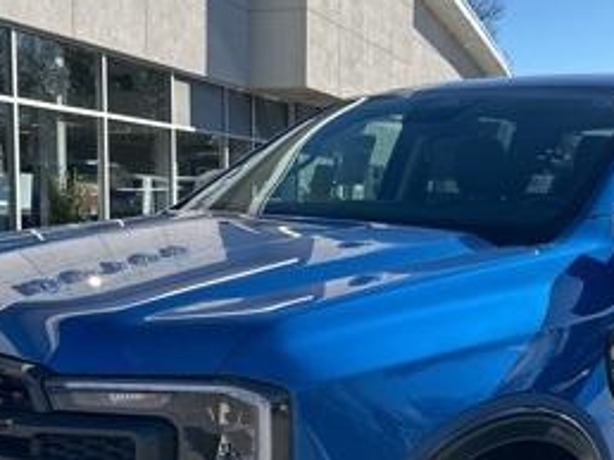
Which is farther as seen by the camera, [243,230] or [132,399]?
[243,230]

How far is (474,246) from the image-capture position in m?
2.79

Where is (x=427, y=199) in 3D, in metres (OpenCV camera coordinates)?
(0.37, -0.09, 3.37)

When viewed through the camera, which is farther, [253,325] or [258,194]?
[258,194]

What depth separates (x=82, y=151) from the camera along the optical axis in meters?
15.6

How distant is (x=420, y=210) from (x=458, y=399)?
1.08 m

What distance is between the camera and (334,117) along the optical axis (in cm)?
423

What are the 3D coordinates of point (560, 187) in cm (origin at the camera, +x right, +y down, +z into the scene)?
(72, -12, 314)

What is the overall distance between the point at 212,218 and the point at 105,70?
12.8 m

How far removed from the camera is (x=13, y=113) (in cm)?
1386

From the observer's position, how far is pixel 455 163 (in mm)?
3515

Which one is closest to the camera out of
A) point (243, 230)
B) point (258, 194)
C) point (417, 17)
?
point (243, 230)

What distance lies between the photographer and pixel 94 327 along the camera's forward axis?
213 centimetres

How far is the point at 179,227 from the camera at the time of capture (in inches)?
133

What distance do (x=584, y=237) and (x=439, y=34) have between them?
31.5 m

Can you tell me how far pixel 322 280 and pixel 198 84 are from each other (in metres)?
16.7

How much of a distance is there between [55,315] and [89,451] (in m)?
0.29

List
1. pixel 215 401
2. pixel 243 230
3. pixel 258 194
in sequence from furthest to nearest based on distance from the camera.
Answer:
pixel 258 194 → pixel 243 230 → pixel 215 401

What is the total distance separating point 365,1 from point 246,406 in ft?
71.6

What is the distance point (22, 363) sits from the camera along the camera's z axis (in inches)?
83.4

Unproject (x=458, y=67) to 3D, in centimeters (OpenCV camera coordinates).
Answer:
(499, -530, 3693)

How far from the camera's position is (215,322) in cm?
211
